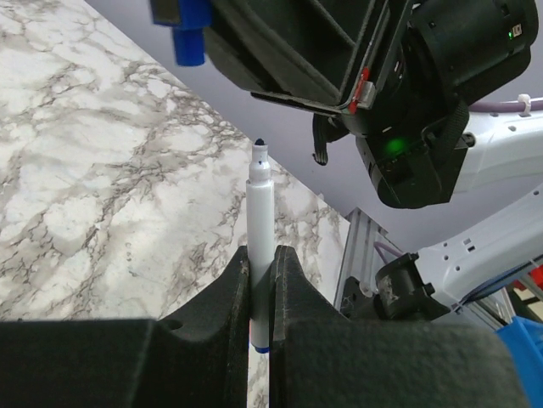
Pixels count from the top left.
Point 285,25 appears at a camera distance of 125 mm.
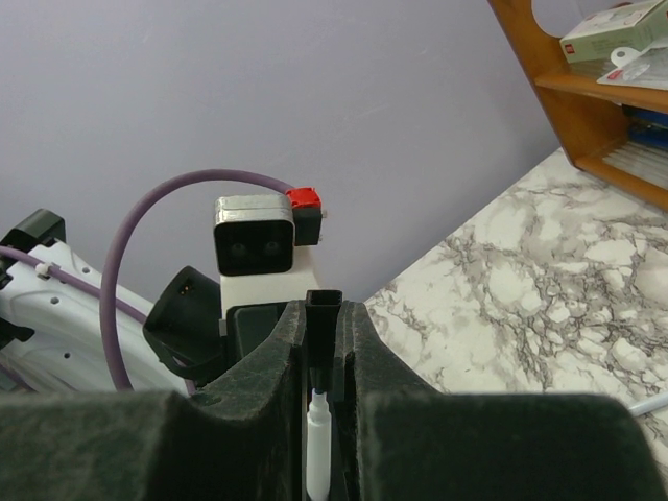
Point 285,177 appears at a camera distance of 721 mm.
